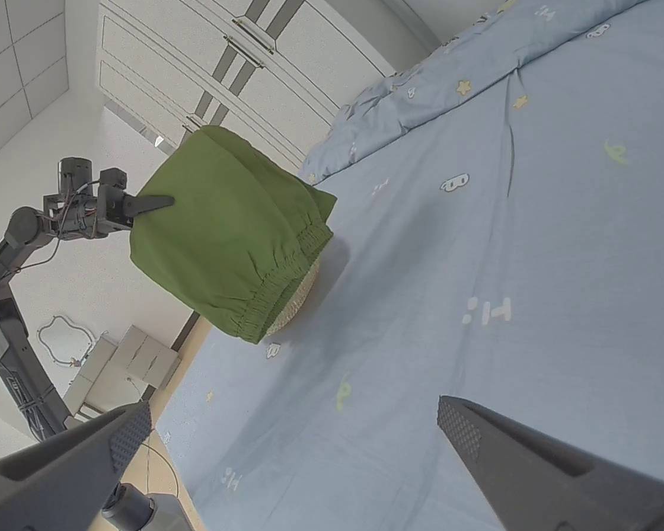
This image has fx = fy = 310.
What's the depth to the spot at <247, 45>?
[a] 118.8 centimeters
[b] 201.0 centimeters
[a] 118.8 centimeters
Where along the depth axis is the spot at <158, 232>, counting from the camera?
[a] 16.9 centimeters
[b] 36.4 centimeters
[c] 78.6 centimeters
[b] 36.4 centimeters
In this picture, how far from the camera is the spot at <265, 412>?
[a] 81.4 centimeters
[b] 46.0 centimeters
[b] 46.0 centimeters
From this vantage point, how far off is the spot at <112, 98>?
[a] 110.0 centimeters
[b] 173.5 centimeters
[b] 173.5 centimeters
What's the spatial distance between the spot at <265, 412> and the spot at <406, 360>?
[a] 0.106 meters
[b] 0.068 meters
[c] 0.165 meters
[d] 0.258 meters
[d] 0.258 meters
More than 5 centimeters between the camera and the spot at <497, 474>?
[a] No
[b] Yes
[b] Yes
